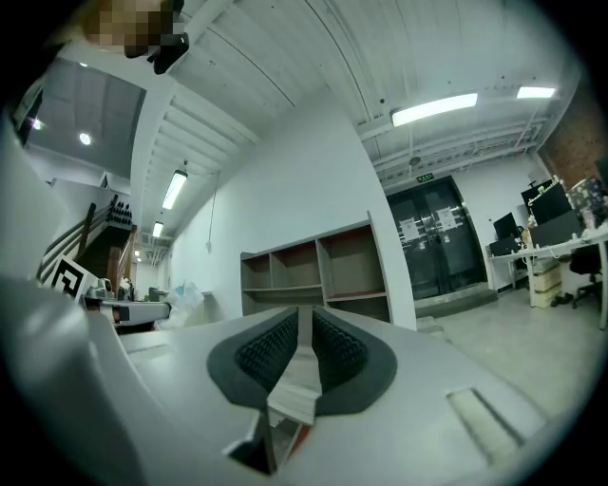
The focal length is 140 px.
<question>Quick one: depth of point <225, 238>? Tell me briefly.</question>
<answer>The z-distance from the camera to point <225, 238> is 148 centimeters.</answer>
<question>Quick one: depth of point <410, 192>? Tell me briefly.</question>
<answer>The z-distance from the camera to point <410, 192> is 266 centimeters.</answer>
<question>Quick one: depth of point <431, 236>? Tell me briefly.</question>
<answer>The z-distance from the camera to point <431, 236> is 234 centimeters.</answer>
